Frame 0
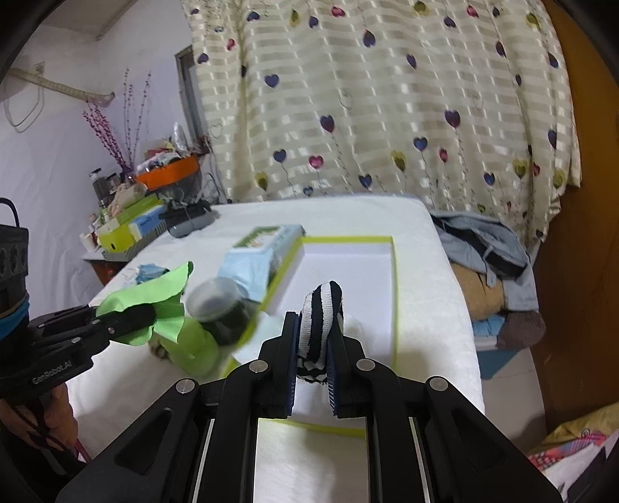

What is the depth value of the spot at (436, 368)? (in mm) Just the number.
194
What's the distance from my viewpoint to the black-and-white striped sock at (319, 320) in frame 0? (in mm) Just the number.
102
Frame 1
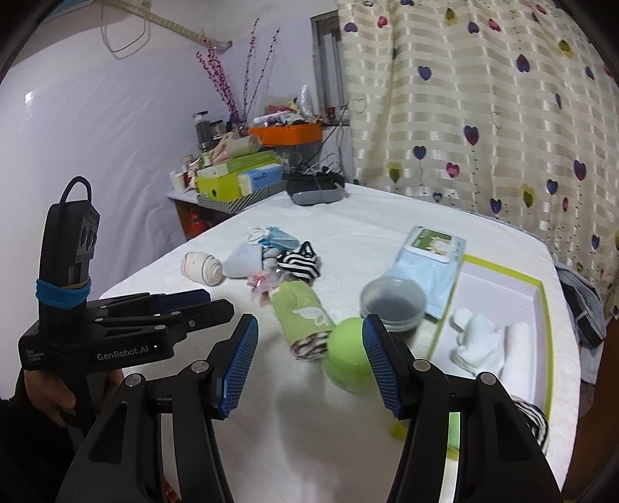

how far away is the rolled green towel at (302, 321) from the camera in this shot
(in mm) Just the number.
241
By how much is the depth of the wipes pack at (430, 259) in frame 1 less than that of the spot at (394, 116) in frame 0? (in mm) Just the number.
355
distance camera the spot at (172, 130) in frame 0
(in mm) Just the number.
844
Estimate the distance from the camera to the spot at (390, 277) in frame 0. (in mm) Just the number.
322
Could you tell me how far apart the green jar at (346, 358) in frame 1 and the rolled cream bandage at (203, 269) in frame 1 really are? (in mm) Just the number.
259
